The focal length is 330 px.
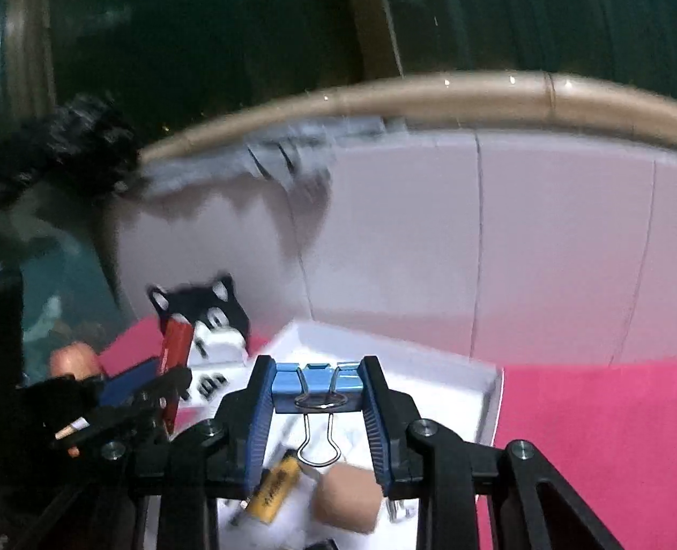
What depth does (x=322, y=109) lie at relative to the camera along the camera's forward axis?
311 millimetres

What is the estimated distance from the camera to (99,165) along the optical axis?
361mm

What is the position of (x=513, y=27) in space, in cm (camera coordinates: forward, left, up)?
(32.2, -26.0, 35.4)

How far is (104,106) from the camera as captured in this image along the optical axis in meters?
0.332

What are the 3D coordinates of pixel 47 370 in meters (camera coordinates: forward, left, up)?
(0.332, 0.433, -0.144)

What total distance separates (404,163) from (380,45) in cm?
17.8

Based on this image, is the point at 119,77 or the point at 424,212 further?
the point at 119,77

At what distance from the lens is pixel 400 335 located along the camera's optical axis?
37.4cm

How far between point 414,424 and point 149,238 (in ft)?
1.604

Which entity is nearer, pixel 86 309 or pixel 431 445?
pixel 431 445

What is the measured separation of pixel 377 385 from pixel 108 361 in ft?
1.667

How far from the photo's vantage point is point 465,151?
262 millimetres

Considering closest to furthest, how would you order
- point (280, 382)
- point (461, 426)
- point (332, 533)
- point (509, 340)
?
point (280, 382) → point (332, 533) → point (461, 426) → point (509, 340)

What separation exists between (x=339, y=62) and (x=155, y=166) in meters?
0.279

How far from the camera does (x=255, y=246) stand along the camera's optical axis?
1.264 ft

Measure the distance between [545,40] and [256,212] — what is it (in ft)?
1.590

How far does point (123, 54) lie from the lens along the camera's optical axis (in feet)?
1.413

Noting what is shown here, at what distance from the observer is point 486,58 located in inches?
13.87

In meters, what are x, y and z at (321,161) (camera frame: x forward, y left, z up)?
(0.295, 0.015, 0.106)

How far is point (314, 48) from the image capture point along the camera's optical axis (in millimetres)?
350

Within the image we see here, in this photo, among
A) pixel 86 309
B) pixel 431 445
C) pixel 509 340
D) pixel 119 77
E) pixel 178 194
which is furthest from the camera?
pixel 119 77

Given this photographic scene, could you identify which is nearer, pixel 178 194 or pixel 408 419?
pixel 408 419

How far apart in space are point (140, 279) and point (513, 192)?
22.10 inches
